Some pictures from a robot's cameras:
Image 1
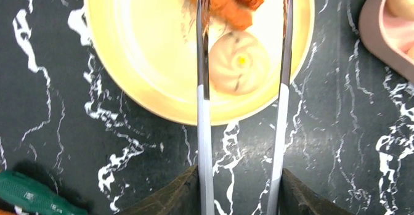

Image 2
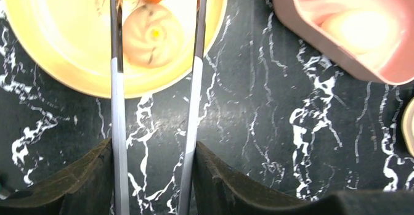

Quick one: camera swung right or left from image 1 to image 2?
right

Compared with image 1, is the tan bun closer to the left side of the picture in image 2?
yes

